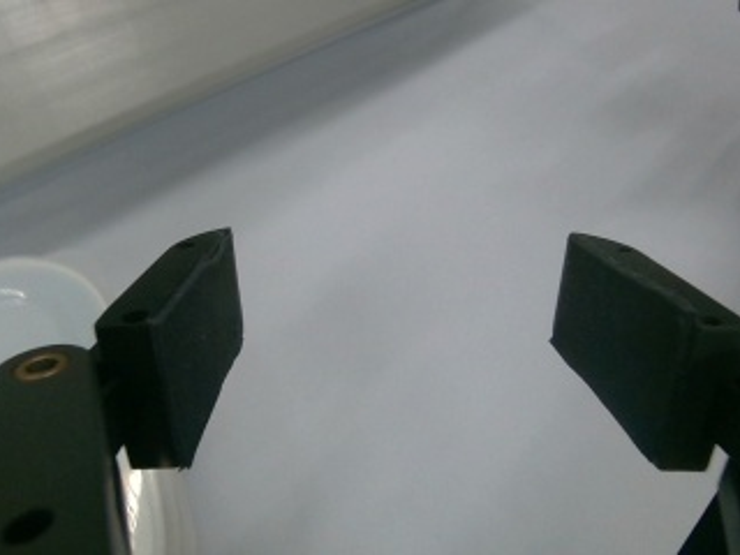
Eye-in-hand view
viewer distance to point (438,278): 23.3 centimetres
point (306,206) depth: 24.3 centimetres
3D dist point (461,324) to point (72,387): 17.6 centimetres
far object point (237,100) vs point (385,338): Point (237,100)
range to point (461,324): 22.3 centimetres
